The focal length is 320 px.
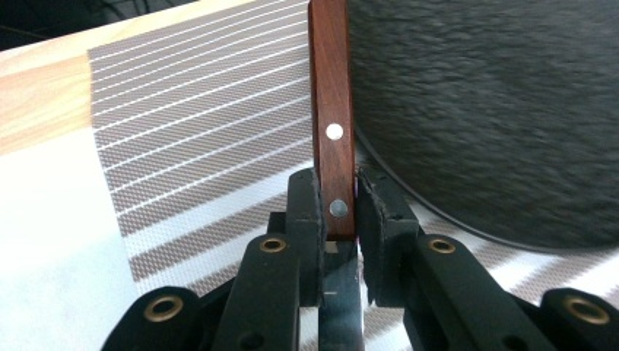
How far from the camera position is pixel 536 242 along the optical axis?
13.9cm

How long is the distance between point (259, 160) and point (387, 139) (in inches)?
2.65

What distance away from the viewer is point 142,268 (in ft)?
0.48

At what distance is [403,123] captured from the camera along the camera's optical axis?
168 millimetres

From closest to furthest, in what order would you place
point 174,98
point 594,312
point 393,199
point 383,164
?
point 594,312, point 393,199, point 383,164, point 174,98

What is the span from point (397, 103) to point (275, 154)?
2.85 inches

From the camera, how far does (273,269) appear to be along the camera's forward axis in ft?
0.20

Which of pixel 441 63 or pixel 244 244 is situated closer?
pixel 244 244

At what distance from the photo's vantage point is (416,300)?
6.9 cm

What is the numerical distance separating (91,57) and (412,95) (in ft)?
0.68

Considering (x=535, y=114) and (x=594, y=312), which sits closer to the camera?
(x=594, y=312)

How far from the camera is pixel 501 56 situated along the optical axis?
19.6 centimetres

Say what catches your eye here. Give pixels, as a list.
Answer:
- knife [332, 110]

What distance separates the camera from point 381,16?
0.19 meters

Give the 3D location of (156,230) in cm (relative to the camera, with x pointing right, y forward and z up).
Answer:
(-7.4, 15.2, -2.6)

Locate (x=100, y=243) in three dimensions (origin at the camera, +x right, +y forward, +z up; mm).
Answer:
(-99, 149, -32)

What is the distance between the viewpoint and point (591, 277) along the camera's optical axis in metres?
0.16
